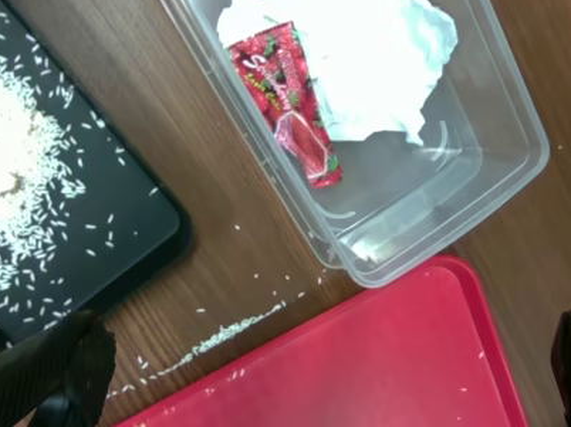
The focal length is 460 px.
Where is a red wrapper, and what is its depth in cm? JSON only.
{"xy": [267, 56], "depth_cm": 35.1}
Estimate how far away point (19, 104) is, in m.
0.336
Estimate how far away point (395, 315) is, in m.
0.441
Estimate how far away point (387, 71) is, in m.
0.398
